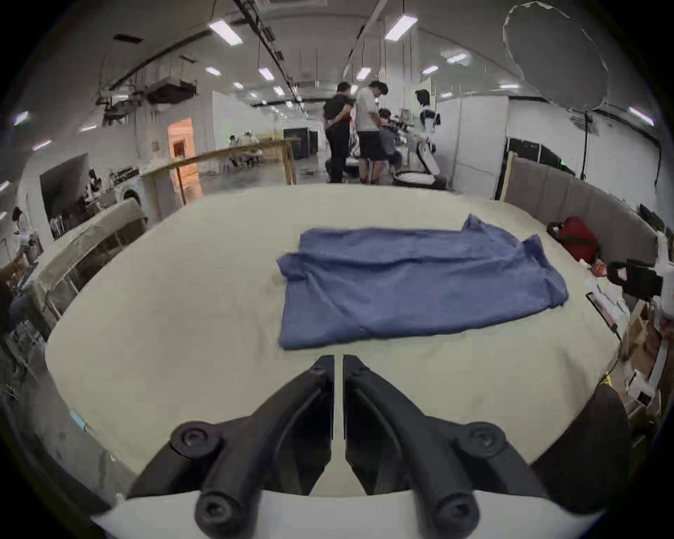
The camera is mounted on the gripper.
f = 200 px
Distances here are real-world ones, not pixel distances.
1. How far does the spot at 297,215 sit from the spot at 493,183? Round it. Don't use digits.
Two hundred ninety-one centimetres.
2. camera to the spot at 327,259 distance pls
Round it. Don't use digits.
Thirty-four centimetres.
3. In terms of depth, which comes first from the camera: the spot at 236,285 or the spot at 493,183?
The spot at 236,285.
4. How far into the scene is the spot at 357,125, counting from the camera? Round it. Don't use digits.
Two hundred seventeen centimetres.
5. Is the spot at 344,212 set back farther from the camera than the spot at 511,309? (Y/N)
Y.
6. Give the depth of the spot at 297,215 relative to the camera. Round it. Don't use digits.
Fifty-nine centimetres.
